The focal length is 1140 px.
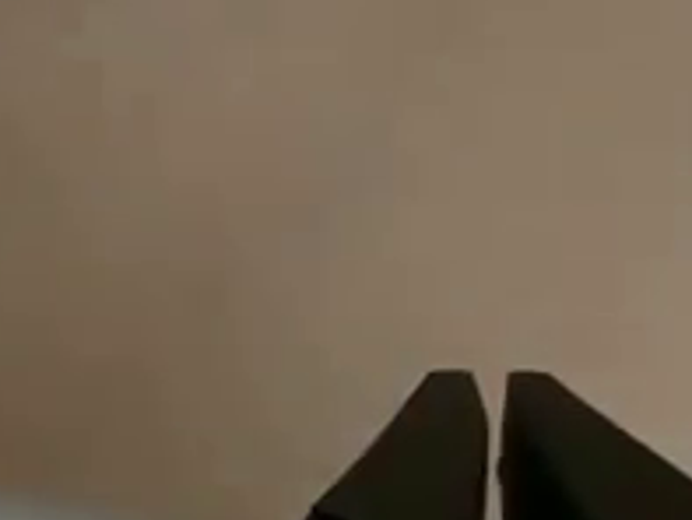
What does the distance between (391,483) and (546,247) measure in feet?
0.34

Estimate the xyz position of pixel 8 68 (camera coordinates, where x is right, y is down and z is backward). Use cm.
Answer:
(-4.6, -2.6, -15.3)

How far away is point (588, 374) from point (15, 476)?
8.9 centimetres

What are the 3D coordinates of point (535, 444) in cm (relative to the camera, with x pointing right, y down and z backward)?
(1.5, 1.4, -8.8)

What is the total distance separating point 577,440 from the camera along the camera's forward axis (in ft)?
0.29

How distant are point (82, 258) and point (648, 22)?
0.316ft

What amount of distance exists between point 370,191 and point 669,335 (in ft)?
0.19

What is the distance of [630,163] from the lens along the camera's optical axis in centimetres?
18.3

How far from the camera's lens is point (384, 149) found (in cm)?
17.0

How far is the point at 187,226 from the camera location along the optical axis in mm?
162

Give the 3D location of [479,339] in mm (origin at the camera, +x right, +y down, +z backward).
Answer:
(21, 12, -176)

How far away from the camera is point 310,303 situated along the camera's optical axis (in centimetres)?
16.8

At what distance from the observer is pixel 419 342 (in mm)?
173

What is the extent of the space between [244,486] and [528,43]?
0.262 feet

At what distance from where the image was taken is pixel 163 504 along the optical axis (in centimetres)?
16.3

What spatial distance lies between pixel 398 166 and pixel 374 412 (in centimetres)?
3.7

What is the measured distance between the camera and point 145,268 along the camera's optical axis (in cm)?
16.0

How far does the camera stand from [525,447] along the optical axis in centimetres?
8.9
